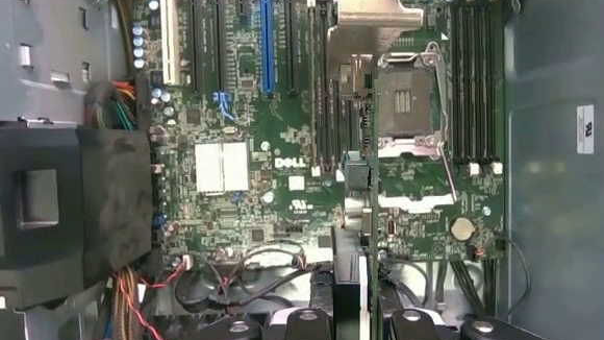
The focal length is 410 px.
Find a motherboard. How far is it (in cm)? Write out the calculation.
Location: (255, 130)
Opposite edges: (150, 93), (503, 86)
Span in pixels = √((503 - 150)² + (93 - 86)²) = 353 px
True span ≈ 30.5 cm
Distance = focal length · true span / span in pixels = 410 · 30.5 / 353 = 35.4 cm
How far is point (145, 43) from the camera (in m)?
0.35
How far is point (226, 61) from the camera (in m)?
0.35
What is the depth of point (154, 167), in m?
0.35
